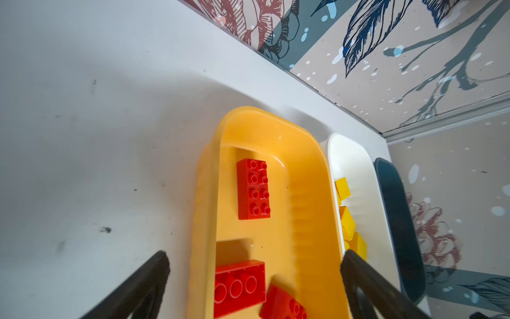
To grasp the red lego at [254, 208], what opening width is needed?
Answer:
Approximately 1.4 inches
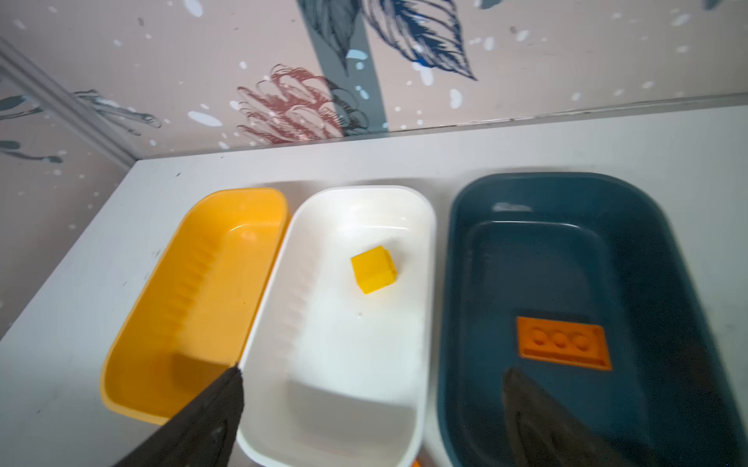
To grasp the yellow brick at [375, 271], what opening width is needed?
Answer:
Approximately 1.7 inches
